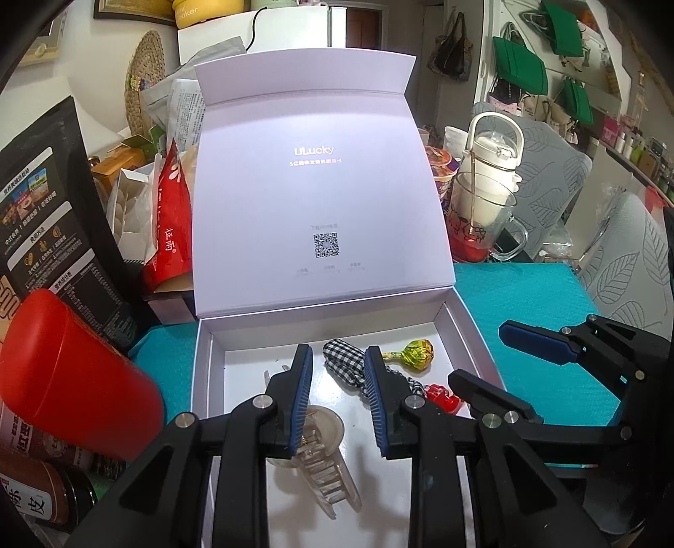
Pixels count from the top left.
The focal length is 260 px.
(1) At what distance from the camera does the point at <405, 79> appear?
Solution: Approximately 8.2 inches.
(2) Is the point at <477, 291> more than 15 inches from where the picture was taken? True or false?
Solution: False.
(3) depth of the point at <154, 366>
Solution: Approximately 8.2 inches.
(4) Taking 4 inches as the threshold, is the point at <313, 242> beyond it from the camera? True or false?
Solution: True.
